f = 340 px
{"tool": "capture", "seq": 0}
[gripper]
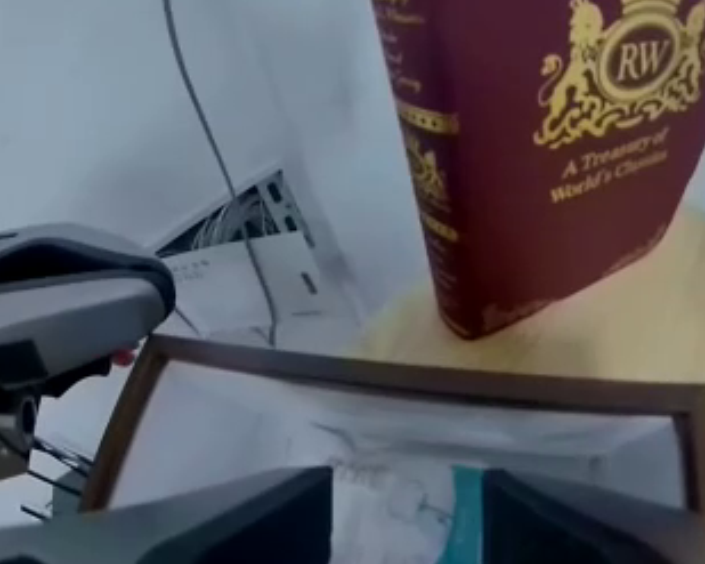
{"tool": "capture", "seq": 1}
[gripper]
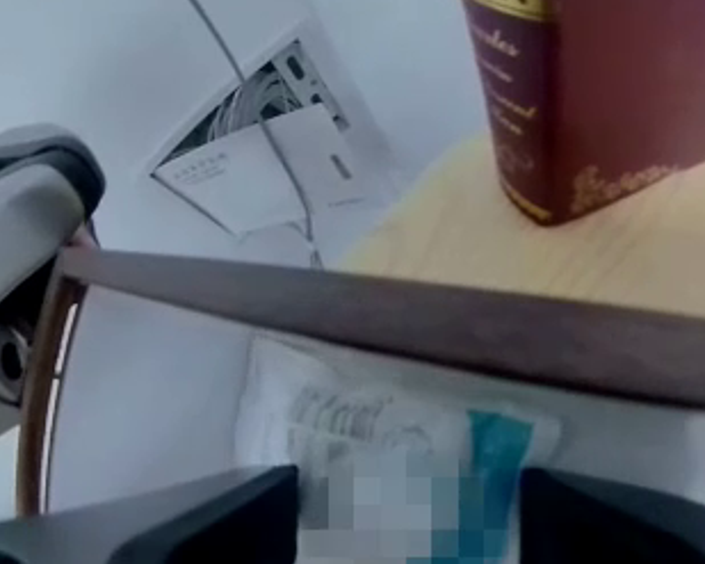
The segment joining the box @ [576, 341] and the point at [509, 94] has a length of 3.0 inches.
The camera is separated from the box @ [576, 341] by 1.2 inches.
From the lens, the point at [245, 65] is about 17.5 inches away.
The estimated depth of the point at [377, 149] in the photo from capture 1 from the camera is 24.8 inches.
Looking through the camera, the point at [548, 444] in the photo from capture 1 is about 3.3 inches away.
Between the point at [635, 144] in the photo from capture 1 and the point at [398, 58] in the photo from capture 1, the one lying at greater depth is the point at [398, 58] in the photo from capture 1.
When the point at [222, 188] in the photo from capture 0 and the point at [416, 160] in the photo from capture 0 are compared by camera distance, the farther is the point at [222, 188] in the photo from capture 0.
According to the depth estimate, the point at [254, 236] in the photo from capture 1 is 25.9 inches from the camera.
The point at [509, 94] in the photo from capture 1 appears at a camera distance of 3.0 inches.
